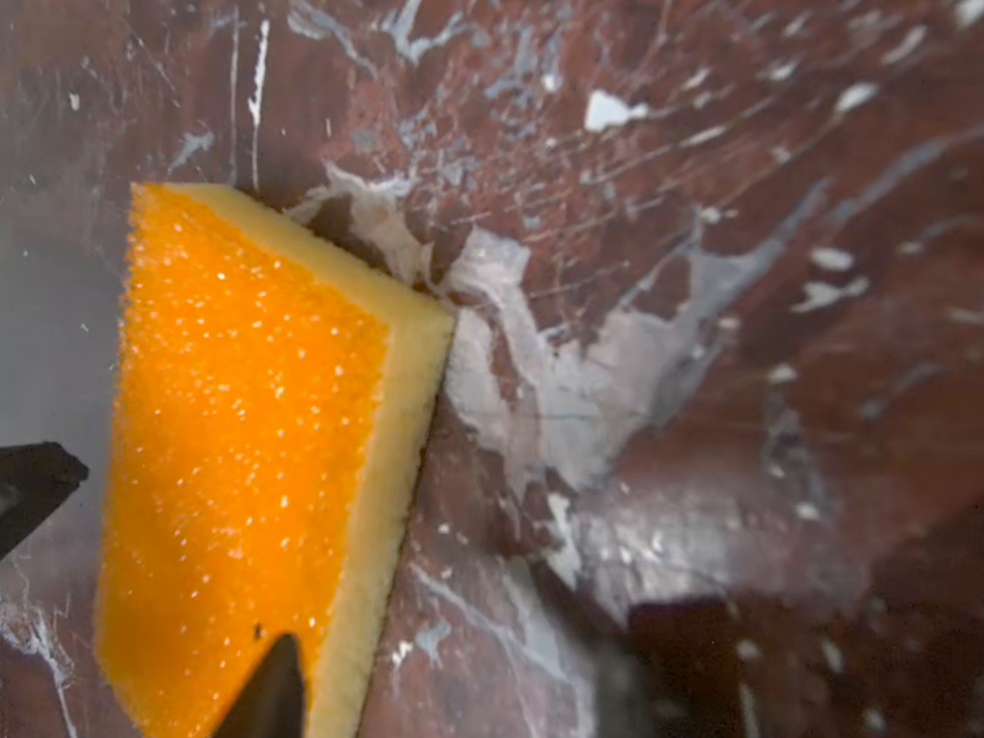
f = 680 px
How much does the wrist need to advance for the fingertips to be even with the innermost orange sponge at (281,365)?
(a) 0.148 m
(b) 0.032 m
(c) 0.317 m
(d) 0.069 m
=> b
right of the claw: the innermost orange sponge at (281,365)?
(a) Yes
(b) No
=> b
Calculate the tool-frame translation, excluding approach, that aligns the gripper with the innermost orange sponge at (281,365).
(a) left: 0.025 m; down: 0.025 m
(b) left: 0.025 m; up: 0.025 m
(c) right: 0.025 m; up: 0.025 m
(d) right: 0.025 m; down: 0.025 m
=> b
